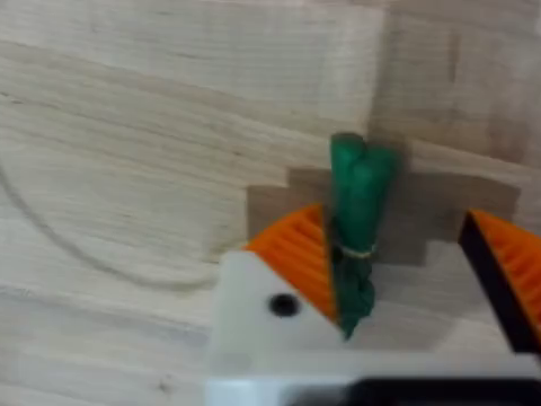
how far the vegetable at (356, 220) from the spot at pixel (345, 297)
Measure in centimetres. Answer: Around 4.1 cm
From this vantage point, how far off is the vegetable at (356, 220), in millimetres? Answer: Around 189 mm
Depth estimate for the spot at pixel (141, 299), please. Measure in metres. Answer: Around 0.240 m
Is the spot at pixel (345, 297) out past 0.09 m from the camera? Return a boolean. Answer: True
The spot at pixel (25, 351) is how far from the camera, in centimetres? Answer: Around 27.1 cm
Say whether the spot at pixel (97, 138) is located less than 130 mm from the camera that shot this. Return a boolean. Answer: False
